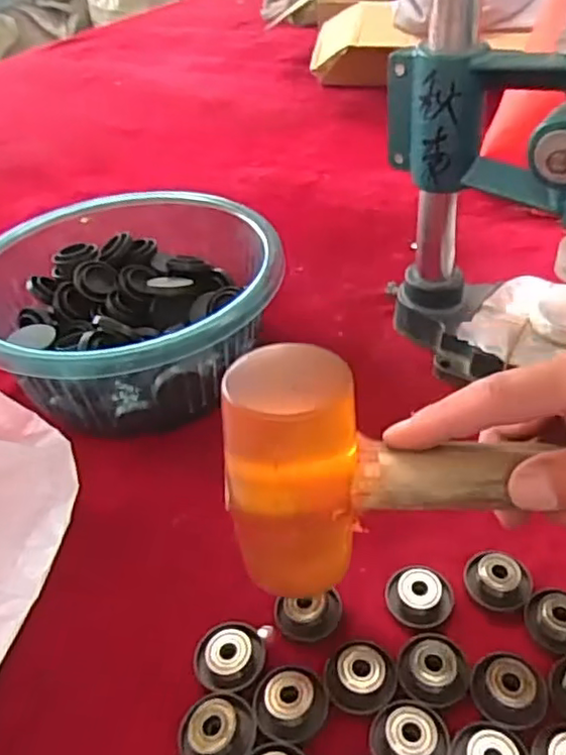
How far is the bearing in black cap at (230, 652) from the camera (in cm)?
31.0
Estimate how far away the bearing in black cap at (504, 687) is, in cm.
28.9
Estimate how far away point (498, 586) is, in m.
0.322
